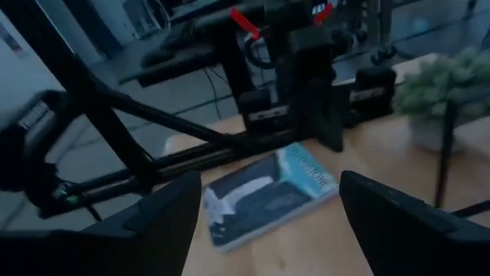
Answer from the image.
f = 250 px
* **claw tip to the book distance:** 34 cm
